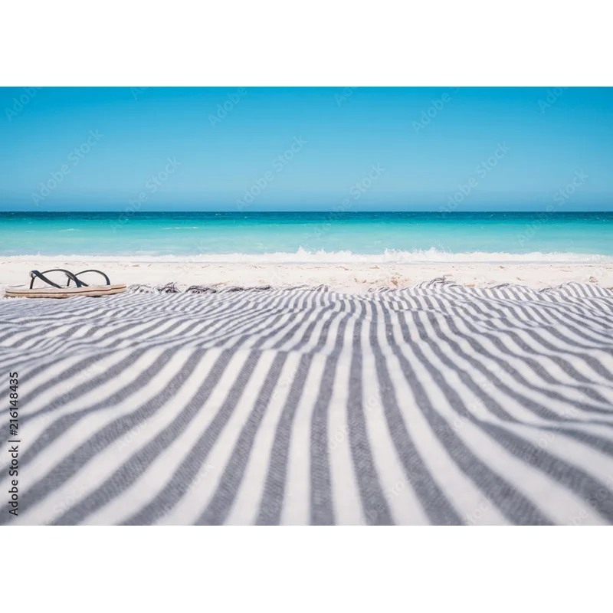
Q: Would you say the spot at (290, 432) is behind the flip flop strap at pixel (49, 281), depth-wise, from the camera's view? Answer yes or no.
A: No
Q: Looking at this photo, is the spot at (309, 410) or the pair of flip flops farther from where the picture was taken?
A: pair of flip flops
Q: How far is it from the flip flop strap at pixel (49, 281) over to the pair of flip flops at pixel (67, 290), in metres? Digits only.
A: 0.101
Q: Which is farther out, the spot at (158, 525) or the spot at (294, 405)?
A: spot at (294, 405)
